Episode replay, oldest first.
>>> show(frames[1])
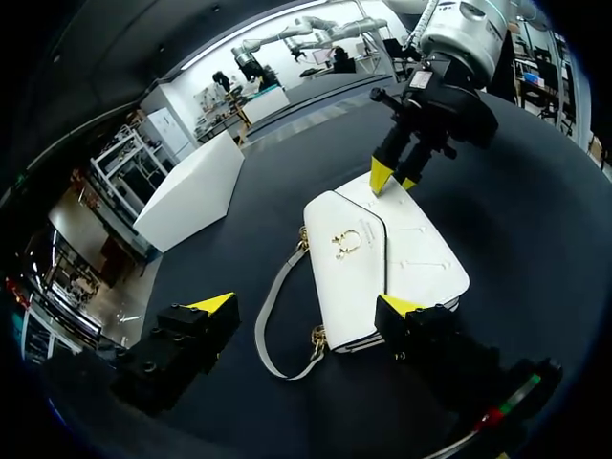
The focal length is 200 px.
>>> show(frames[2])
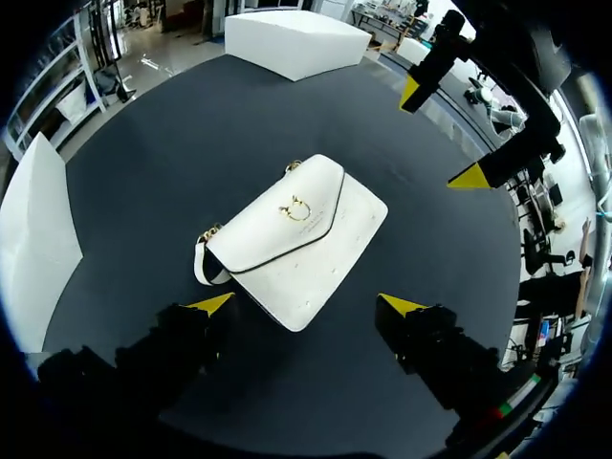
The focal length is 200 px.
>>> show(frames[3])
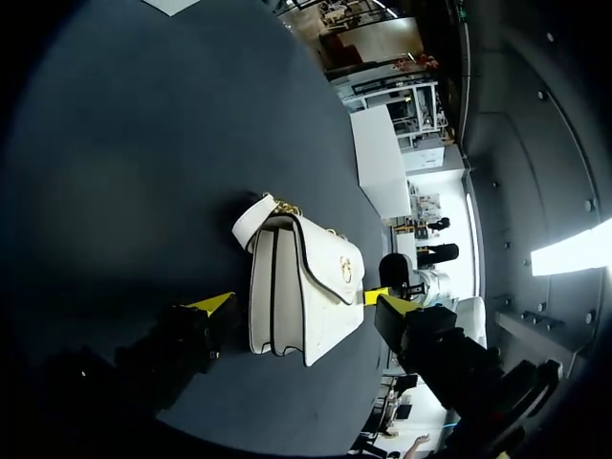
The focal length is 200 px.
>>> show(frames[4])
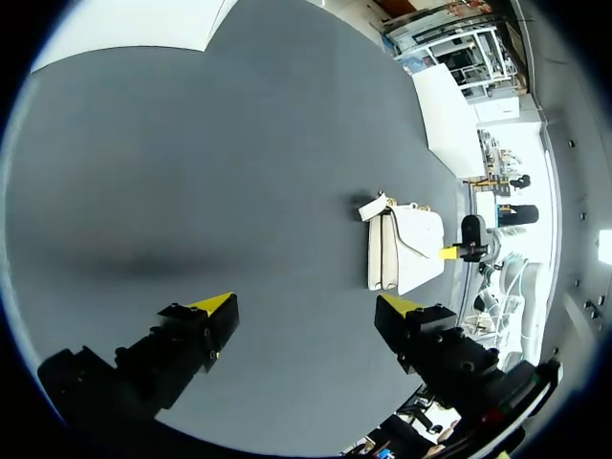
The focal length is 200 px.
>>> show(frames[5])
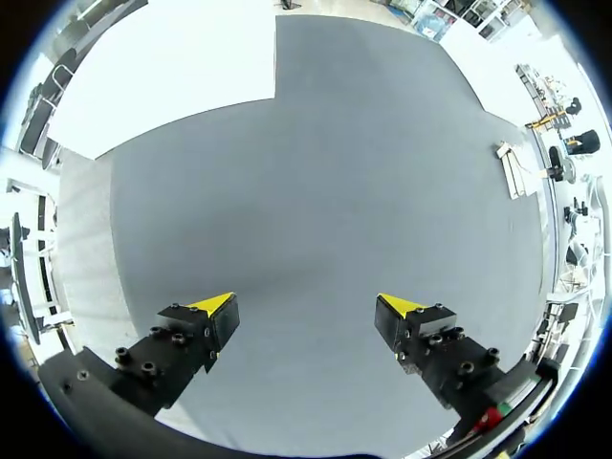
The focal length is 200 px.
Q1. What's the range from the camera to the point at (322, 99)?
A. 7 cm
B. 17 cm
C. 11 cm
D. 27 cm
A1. D. 27 cm

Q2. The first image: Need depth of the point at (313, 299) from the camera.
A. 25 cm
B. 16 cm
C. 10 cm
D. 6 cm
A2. A. 25 cm

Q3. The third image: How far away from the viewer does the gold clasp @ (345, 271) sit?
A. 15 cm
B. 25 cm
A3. B. 25 cm

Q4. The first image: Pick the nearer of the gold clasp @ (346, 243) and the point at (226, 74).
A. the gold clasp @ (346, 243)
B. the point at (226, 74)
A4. A. the gold clasp @ (346, 243)

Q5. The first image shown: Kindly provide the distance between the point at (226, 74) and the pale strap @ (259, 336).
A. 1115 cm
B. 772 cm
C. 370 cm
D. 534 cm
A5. D. 534 cm

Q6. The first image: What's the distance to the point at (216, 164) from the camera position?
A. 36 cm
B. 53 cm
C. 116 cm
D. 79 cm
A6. B. 53 cm

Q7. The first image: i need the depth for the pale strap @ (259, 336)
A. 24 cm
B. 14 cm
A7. A. 24 cm

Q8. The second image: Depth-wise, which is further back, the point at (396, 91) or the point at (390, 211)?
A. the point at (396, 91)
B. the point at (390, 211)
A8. A. the point at (396, 91)

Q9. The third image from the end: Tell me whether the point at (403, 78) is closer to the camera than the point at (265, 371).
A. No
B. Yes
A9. A. No

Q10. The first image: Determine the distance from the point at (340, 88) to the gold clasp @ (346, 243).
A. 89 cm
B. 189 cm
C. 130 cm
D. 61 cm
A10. C. 130 cm

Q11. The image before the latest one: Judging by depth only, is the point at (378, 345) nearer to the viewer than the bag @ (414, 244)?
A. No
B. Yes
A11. A. No

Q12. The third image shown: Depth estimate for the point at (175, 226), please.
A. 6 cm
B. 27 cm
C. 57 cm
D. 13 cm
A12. D. 13 cm

